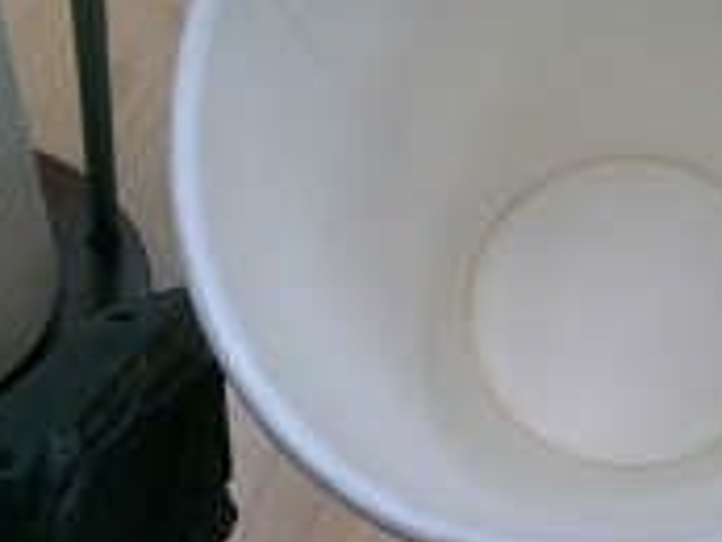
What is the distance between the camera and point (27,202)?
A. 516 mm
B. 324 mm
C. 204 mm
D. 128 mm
C
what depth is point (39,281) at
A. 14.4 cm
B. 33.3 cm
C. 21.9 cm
C
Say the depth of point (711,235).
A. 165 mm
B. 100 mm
B
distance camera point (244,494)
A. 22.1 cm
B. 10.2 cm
A
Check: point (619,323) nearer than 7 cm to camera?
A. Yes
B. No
B
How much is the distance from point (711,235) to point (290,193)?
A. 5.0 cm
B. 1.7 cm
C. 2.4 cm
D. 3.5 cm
A
